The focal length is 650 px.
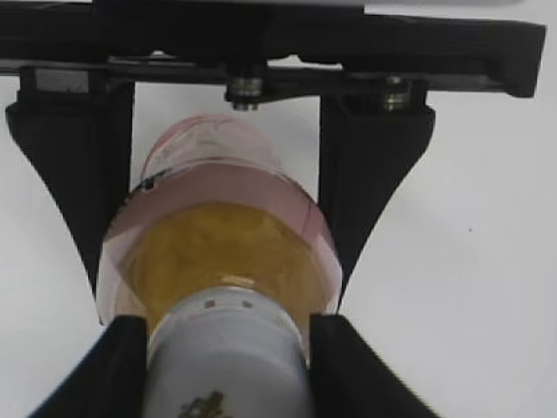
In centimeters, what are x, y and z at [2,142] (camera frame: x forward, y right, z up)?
(29.4, -12.6, 3.1)

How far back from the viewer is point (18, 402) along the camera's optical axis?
0.30 meters

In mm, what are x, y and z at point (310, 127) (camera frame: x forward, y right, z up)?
(342, 16, 42)

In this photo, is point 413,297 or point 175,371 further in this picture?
point 413,297

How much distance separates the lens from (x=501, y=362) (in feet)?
1.35

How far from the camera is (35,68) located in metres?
0.15

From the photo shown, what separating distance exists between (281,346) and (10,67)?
0.316 ft

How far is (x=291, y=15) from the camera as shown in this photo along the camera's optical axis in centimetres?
14.0

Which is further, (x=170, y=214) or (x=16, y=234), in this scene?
(x=16, y=234)

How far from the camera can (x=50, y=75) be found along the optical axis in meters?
0.15

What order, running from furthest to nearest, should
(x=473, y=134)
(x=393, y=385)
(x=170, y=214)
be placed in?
(x=473, y=134)
(x=170, y=214)
(x=393, y=385)

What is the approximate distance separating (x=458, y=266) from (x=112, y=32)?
0.30 meters

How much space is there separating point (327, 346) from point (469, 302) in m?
0.32

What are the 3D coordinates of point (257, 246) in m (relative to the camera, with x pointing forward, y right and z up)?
(0.125, -0.004, -0.007)

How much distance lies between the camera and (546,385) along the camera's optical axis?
0.43 metres

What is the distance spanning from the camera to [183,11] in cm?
13.8

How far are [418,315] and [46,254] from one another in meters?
0.21

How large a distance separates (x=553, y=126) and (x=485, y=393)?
166 mm

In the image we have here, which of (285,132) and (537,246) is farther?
(537,246)

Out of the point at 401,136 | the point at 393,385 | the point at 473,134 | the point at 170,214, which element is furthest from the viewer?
the point at 473,134

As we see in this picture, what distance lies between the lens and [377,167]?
6.40 inches

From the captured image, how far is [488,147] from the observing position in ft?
1.28

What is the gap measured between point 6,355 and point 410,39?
0.800ft
